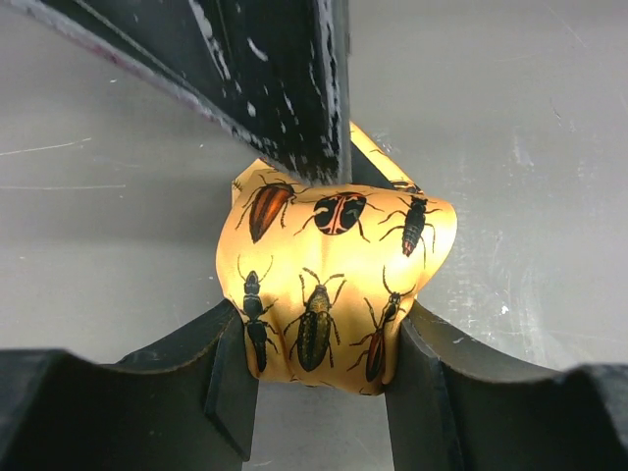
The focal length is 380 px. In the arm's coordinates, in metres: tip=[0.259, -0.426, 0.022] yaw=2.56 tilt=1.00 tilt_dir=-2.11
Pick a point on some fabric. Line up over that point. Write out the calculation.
Fabric: at (324, 269)
Where the gripper would land: (321, 285)
Gap right in the image ≈ 0.004 m
Gap up in the image ≈ 0.004 m
Image right, in the arm's axes = (cos(yaw), sin(yaw)) = (cos(2.56), sin(2.56)) = (-0.836, 0.549)
Image up, in the arm's axes = (-sin(yaw), cos(yaw)) = (-0.549, -0.836)
Move = gap right × image right + gap up × image up = 0.004 × (-0.836, 0.549) + 0.004 × (-0.549, -0.836) = (-0.006, -0.001) m
New position = tip + move = (0.259, -0.426) + (-0.006, -0.001) = (0.253, -0.427) m
Length of the move = √((-0.006)² + (-0.001)²) = 0.006 m
Lined up before moving (within 0.02 m)? 0.006 < 0.02, so yes
